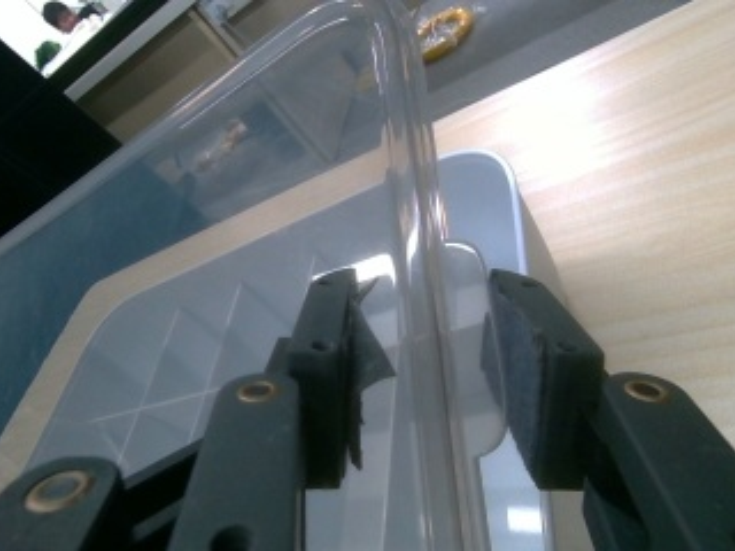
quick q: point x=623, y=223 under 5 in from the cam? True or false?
False

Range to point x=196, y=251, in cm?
22.2 cm

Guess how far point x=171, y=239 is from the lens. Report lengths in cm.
23.0 cm

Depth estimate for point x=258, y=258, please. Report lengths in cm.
20.0 cm

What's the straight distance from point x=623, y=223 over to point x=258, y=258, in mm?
184 mm

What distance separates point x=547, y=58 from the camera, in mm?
1490 mm

